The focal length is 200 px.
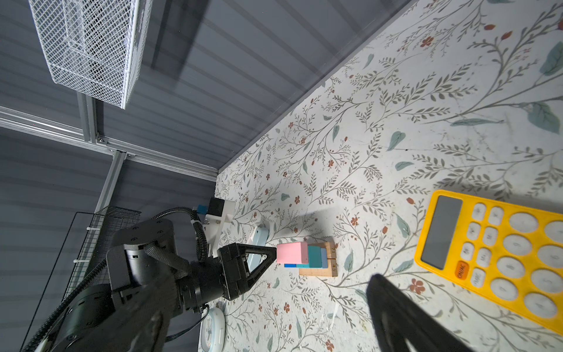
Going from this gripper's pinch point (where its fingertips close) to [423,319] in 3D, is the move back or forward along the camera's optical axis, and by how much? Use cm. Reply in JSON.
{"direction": "back", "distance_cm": 3.0}

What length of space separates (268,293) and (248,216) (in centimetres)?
20.8

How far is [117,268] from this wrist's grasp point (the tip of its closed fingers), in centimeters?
21.8

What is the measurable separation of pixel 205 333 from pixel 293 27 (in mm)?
765

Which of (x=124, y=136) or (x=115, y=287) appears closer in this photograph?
(x=115, y=287)

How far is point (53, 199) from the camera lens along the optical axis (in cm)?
60.5

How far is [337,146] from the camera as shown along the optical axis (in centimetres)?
38.4

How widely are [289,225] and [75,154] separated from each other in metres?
0.764

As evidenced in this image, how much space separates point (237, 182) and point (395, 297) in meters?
0.652

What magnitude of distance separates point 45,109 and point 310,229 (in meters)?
0.824

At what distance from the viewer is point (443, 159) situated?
0.244 meters

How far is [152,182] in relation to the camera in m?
0.798

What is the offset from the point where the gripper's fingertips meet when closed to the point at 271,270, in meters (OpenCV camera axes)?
(0.001, 0.162, 0.358)

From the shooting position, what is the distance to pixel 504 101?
0.213m

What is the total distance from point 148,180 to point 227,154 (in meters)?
0.325

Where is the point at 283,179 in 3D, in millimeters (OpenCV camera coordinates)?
(29, 17, 497)

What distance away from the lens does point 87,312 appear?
8.75 inches

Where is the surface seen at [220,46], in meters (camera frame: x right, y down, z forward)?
(-0.111, -0.253, 0.426)

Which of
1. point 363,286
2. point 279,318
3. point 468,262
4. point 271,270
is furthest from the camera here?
point 271,270

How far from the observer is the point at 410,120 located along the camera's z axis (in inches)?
11.24

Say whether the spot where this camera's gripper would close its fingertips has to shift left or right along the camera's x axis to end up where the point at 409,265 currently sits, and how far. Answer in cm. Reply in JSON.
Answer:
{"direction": "right", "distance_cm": 17.4}

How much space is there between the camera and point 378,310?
0.280 feet

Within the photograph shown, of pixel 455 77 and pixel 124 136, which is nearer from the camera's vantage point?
pixel 455 77

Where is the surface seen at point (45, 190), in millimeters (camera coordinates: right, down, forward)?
(-691, 52, 602)

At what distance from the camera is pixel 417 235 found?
9.72 inches

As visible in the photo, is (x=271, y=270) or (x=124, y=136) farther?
(x=124, y=136)

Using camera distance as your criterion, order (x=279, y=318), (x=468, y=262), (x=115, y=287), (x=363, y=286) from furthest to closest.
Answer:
(x=279, y=318)
(x=363, y=286)
(x=115, y=287)
(x=468, y=262)
